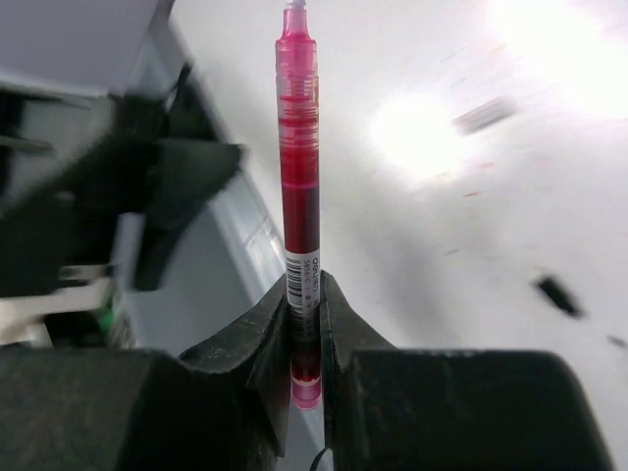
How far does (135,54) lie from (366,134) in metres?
0.609

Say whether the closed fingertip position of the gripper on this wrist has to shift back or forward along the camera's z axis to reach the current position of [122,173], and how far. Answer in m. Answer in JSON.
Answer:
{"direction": "forward", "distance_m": 0.083}

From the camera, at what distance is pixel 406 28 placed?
36.2 centimetres

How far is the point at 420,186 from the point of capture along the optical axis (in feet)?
1.175

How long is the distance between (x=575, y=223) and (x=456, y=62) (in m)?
0.165

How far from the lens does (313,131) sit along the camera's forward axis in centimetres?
9.2

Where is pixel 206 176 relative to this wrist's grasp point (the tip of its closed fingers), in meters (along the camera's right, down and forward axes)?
(-0.060, -0.051, 0.069)

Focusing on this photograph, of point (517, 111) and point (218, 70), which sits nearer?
point (517, 111)

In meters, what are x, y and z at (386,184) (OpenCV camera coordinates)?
(0.065, -0.048, 0.384)

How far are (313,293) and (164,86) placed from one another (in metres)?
0.707

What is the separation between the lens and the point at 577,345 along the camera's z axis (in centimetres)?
27.7

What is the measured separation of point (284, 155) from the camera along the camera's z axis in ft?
0.309

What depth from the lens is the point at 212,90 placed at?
0.597 metres

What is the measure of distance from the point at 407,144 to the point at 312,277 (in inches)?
11.42

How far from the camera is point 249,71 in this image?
0.529m

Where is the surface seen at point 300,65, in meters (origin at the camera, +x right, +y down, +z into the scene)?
(-0.005, -0.038, 0.086)

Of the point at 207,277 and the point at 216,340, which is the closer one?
the point at 216,340

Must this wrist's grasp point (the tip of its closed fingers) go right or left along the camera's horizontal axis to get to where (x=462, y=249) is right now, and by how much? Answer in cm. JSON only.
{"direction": "right", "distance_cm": 12.8}

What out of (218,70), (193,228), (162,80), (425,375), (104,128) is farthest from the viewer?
(162,80)

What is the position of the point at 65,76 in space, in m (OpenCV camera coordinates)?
(-0.492, -0.303, 0.733)

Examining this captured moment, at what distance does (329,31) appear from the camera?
428mm

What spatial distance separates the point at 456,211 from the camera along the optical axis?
0.336m

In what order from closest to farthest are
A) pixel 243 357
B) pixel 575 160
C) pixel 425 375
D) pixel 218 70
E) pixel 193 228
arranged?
1. pixel 425 375
2. pixel 243 357
3. pixel 575 160
4. pixel 218 70
5. pixel 193 228

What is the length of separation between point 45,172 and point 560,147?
31.6 centimetres

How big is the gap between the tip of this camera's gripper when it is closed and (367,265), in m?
0.260

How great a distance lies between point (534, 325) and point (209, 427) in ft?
1.026

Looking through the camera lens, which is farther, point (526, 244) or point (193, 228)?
point (193, 228)
